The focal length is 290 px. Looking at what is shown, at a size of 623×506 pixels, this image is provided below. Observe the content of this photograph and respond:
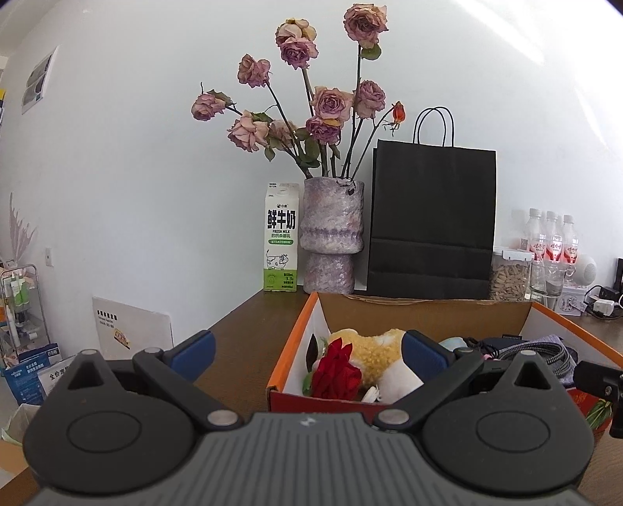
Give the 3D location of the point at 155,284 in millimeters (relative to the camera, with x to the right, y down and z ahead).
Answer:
(-480, 93, 807)

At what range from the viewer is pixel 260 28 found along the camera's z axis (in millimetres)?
636

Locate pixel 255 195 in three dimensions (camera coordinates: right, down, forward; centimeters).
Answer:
(-13.9, -14.3, 70.7)

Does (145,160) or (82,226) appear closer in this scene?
(145,160)

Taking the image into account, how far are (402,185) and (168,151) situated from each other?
0.646 m

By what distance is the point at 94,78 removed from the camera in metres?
0.768

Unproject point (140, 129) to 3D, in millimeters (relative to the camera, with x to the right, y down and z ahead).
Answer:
(-538, -395, 750)

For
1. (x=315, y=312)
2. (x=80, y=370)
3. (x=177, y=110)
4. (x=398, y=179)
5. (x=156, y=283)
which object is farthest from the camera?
(x=156, y=283)

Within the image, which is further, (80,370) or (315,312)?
(315,312)

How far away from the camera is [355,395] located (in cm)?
22.3

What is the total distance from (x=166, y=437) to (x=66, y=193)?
130.1 centimetres

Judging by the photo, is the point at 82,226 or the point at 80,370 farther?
the point at 82,226

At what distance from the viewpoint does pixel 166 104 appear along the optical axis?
721 mm

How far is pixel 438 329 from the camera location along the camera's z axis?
1.181 feet

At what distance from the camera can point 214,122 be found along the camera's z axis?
703mm

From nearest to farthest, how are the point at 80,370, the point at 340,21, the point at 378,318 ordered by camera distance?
the point at 80,370 → the point at 378,318 → the point at 340,21

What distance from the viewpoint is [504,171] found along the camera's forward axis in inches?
22.66

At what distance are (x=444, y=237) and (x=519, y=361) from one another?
1.627 ft

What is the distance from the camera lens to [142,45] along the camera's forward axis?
2.328ft

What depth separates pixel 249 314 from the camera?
1.577ft

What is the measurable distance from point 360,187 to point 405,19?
1.684 feet

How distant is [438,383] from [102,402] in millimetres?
90

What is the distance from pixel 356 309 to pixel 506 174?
21.00 inches
